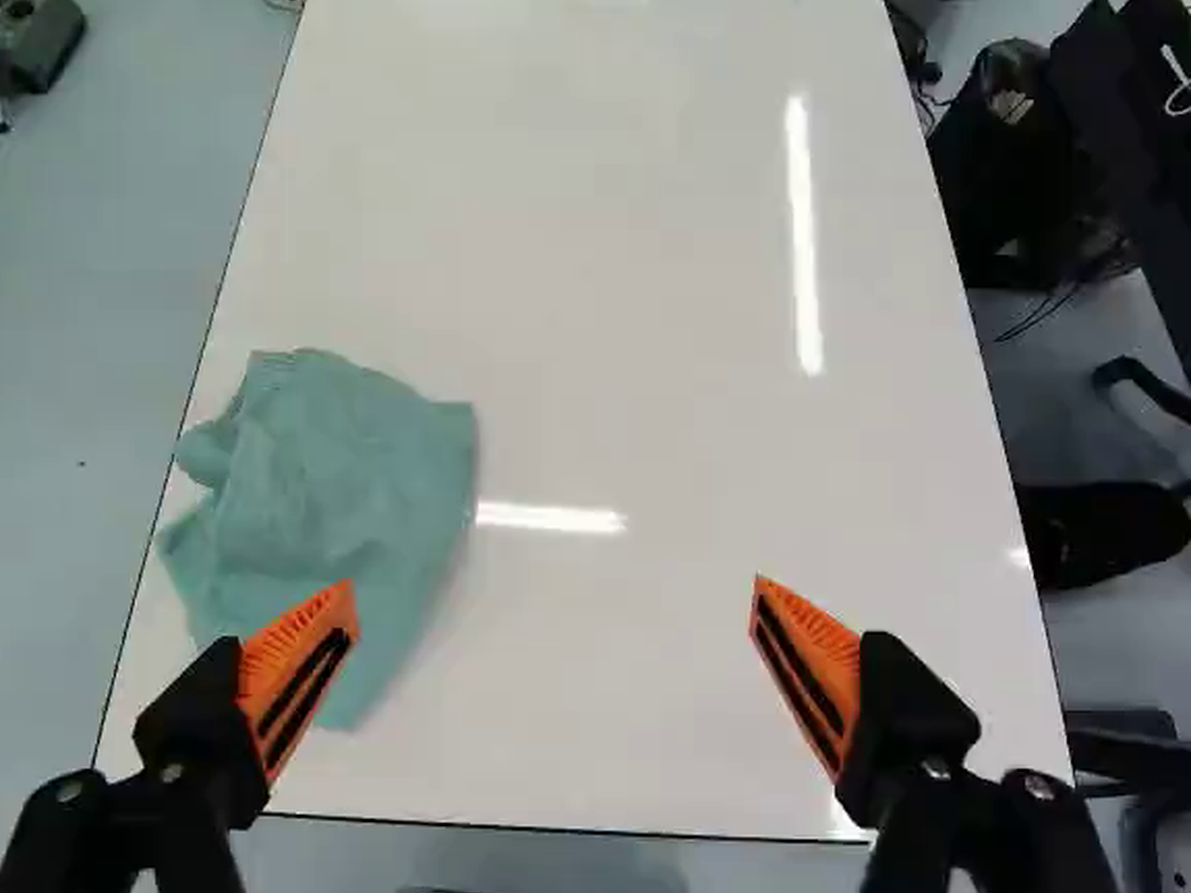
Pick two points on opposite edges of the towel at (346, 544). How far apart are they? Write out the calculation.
Actual span ≈ 17.0 cm
Edges: (188, 476), (439, 584)
Span in the image = √((439 − 188)² + (584 − 476)²) = 273 px
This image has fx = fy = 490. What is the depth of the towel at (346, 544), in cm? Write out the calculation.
Distance = focal length × actual span / span in the image = 490 × 17.0 / 273 = 30.5 cm
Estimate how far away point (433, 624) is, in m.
0.31
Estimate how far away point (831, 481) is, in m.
0.34
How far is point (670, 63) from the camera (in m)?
0.47
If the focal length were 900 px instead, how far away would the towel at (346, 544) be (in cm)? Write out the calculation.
Distance = focal length × actual span / span in the image = 900 × 17.0 / 273 = 56.0 cm
